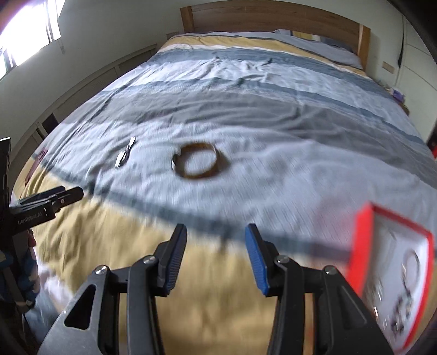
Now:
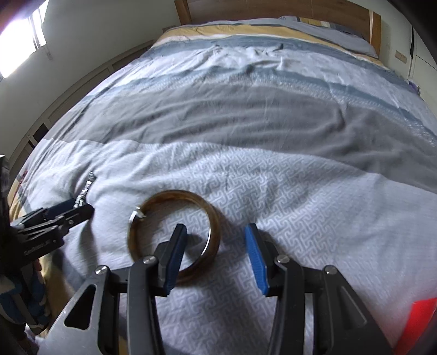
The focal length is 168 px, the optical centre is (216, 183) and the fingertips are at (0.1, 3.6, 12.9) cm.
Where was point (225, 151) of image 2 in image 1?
[223, 127]
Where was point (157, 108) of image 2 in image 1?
[178, 104]
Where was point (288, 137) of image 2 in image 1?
[257, 121]
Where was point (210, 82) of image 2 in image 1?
[213, 89]
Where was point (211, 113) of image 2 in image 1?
[215, 108]
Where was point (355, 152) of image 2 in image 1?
[298, 129]
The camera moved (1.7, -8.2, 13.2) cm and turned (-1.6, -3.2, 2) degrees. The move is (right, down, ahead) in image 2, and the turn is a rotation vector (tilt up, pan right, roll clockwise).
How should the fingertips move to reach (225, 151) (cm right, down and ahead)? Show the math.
In image 1: (223, 127)
Lens distortion: too large to triangulate
Depth ~ 16.3 cm
Right of the camera = (x - centre x) * depth / focal length = (225 - 216) * 16.3 / 168 = 0.9 cm
Down from the camera = (y - centre y) * depth / focal length = (151 - 183) * 16.3 / 168 = -3.1 cm
Offset = (right, down, depth) - fingertips = (0.9, -3.1, 16.3) - (0.1, 3.6, 12.9) = (0.8, -6.7, 3.4) cm
Would closing now pinch that exact spot? no
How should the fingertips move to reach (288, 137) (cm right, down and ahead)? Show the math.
In image 1: (257, 121)
Lens distortion: too large to triangulate
Depth ~ 16.2 cm
Right of the camera ~ 7.7 cm
Down from the camera ~ -5.0 cm
Offset = (right, down, depth) - fingertips = (7.7, -5.0, 16.2) - (0.1, 3.6, 12.9) = (7.6, -8.6, 3.3) cm
Would closing now pinch that exact spot? no
